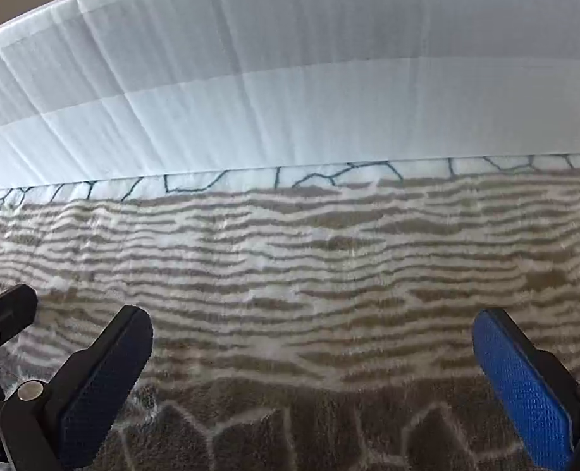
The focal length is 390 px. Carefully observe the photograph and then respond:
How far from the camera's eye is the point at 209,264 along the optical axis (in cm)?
15.2

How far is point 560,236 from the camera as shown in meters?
0.130

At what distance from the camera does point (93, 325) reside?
0.473 ft

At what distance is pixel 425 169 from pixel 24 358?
0.649 ft

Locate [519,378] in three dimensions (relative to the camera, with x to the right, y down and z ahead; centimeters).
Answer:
(5.5, 3.7, 7.9)

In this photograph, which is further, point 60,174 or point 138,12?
point 60,174

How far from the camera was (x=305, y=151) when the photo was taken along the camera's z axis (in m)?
0.163

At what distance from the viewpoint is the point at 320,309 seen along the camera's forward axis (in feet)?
0.441

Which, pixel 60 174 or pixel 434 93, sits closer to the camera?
pixel 434 93

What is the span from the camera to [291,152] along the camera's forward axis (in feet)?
0.539

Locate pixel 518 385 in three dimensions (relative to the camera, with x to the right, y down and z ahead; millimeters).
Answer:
(55, 39, 79)

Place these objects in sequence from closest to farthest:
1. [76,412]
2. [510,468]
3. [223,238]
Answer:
[76,412]
[510,468]
[223,238]

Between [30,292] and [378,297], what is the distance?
5.90 inches

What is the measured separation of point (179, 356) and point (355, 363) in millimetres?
62

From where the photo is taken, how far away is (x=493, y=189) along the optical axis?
0.486 feet

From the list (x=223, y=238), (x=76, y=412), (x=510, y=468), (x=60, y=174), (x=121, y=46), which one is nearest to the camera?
(x=76, y=412)

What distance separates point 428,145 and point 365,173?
0.099ft

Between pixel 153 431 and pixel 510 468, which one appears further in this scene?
pixel 153 431

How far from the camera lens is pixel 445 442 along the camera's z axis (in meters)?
0.102

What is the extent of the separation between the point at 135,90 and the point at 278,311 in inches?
3.91

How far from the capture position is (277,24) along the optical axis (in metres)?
0.109

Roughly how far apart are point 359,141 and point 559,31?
0.092m

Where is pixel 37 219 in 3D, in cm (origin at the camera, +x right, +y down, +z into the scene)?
(-14.0, -0.5, 18.3)
